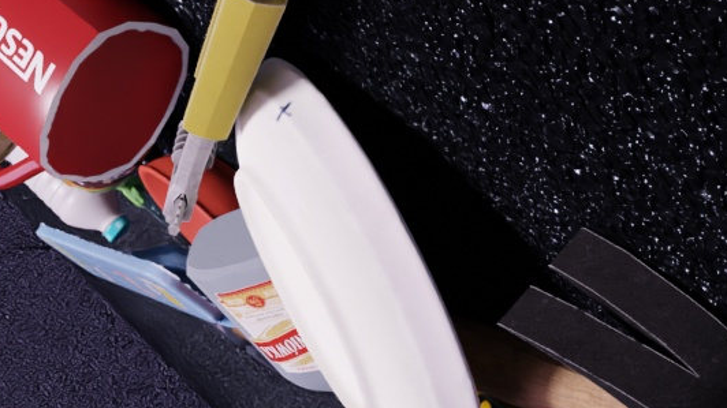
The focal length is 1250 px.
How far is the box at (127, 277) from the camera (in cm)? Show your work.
Edges: (36, 233), (219, 310)
True size ~ 13.9 cm
Size in pixels = sqrt((219 - 36)**2 + (310 - 233)**2) = 199 px
Depth = focal length * true size / size in pixels = 1250 * 13.9 / 199 = 87.3 cm
